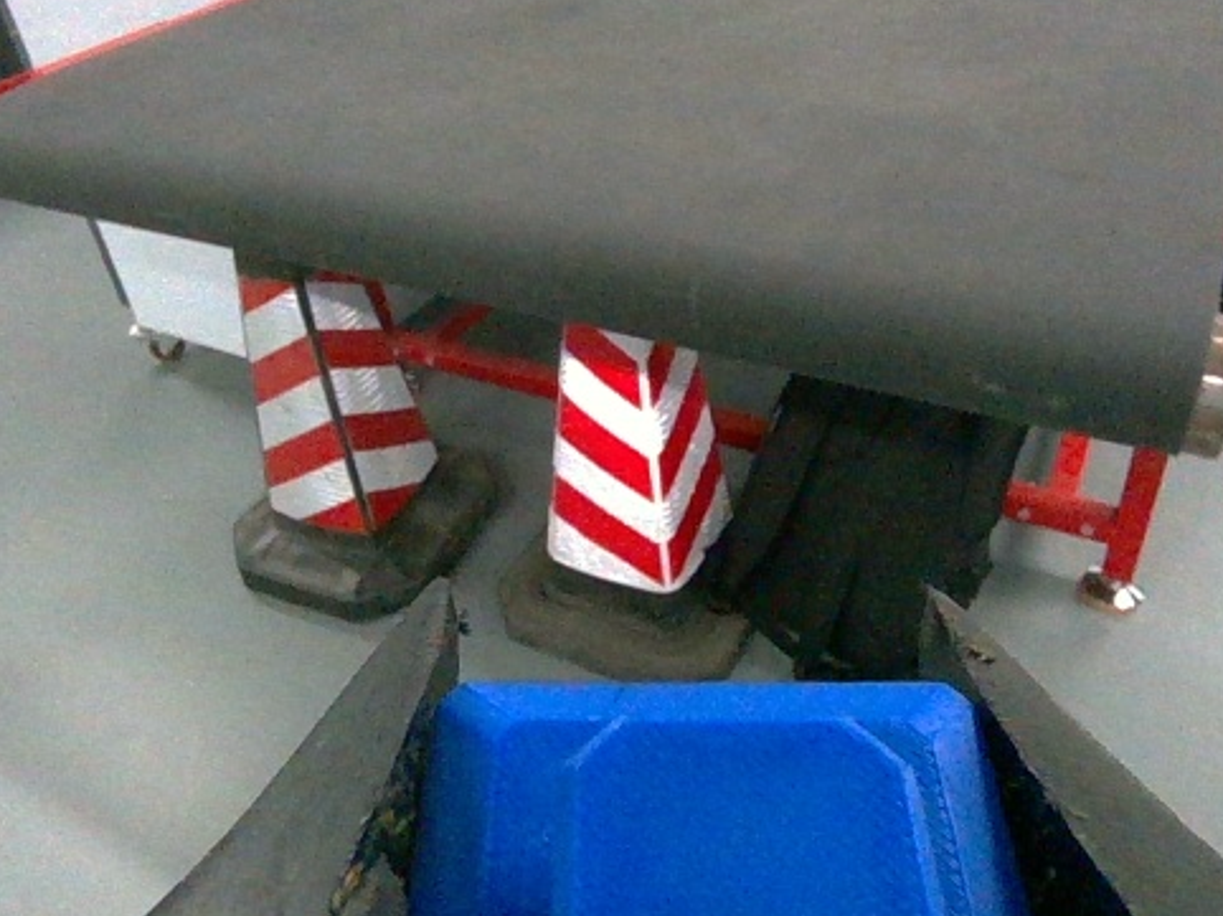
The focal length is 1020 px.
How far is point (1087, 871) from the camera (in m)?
0.064
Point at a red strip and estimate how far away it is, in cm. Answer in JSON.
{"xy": [602, 529], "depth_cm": 135.4}
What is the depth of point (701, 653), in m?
1.352
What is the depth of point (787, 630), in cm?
134.0
